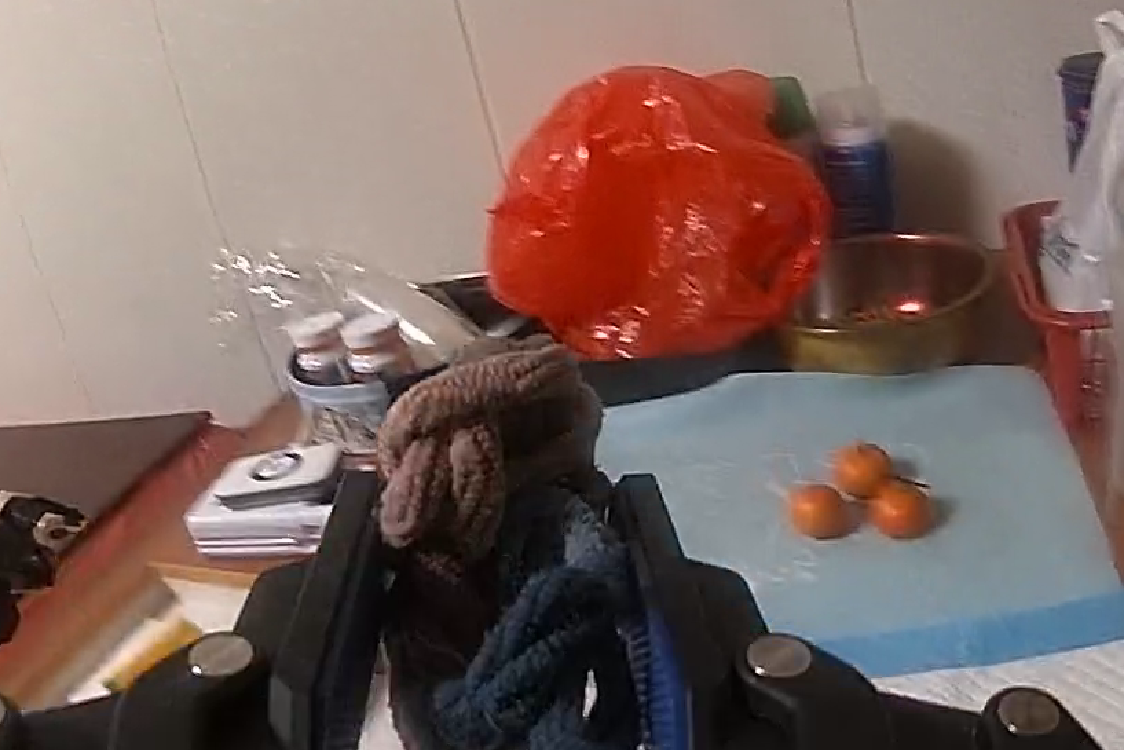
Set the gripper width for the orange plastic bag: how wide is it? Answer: 26.3 centimetres.
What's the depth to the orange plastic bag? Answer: 64.7 centimetres.
